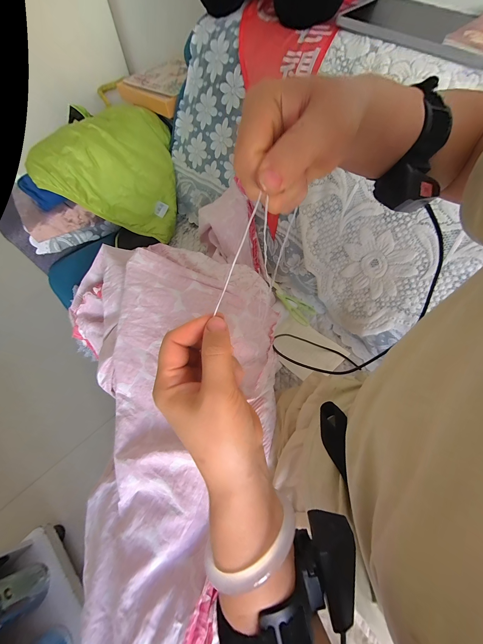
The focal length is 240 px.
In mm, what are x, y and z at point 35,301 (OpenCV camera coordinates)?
(-1178, -118, 1366)

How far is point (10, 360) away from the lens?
1248 mm

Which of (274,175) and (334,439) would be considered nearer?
(274,175)

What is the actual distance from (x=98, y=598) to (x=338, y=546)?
351mm

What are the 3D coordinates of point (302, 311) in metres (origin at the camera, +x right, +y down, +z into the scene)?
(0.160, -0.027, 0.627)

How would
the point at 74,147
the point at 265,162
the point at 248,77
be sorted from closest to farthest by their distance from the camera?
the point at 265,162, the point at 248,77, the point at 74,147

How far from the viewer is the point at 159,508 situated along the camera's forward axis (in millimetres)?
338

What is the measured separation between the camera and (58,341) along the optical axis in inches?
54.41

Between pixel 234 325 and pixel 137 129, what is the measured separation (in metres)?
0.75

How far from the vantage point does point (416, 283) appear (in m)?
0.46

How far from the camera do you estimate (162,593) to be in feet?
0.97

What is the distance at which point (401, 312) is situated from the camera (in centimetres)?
48.9

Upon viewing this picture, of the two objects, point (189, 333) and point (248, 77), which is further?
point (248, 77)

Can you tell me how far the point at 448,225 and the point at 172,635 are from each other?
694mm

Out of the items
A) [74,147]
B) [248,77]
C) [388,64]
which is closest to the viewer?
[388,64]

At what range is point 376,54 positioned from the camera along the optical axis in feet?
1.34

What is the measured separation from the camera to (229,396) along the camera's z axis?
151mm

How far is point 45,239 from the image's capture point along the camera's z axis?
2.418ft

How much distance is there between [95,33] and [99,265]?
1.62 m

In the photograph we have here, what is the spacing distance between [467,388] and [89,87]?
6.948ft

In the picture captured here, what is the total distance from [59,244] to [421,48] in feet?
3.21

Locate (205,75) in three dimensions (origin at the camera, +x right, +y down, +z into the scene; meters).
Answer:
(-0.096, -0.656, 0.635)

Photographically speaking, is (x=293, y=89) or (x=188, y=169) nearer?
(x=293, y=89)
